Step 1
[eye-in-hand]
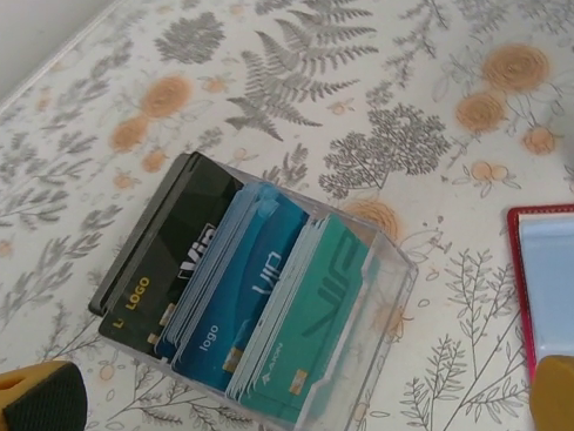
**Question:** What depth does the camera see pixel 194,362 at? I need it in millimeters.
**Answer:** 206 millimeters

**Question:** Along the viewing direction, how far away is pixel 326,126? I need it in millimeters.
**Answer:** 311 millimeters

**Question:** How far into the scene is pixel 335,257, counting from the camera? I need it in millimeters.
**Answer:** 226 millimeters

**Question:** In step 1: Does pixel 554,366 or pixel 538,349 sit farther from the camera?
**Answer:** pixel 538,349

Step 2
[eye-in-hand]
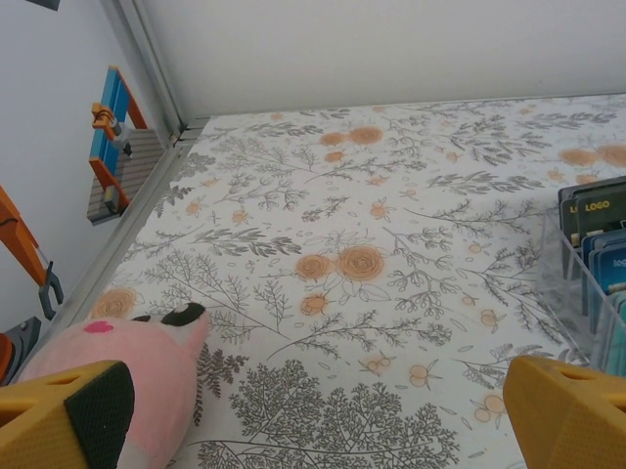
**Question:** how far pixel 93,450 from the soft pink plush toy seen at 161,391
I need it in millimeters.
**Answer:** 130 millimeters

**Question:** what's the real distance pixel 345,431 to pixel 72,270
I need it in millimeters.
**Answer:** 350 millimeters

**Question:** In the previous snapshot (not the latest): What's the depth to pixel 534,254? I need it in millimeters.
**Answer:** 235 millimeters

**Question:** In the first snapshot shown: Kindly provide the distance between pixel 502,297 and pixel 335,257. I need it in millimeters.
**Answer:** 93 millimeters

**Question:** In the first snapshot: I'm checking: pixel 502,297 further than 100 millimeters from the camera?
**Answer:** yes

